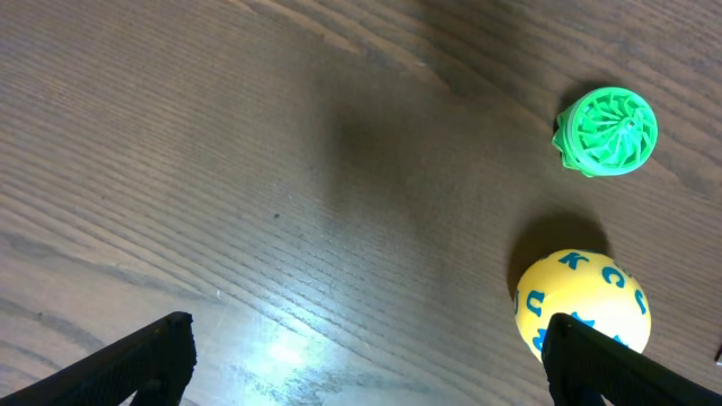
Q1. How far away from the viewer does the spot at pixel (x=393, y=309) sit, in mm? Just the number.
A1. 233

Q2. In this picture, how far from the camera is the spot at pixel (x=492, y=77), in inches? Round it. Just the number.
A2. 9

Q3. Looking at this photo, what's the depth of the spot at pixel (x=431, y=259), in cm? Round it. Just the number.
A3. 23

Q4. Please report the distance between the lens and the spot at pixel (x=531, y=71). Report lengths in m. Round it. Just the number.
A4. 0.23

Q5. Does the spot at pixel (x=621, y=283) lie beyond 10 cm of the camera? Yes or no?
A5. yes

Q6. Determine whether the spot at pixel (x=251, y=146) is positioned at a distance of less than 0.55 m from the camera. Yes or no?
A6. yes

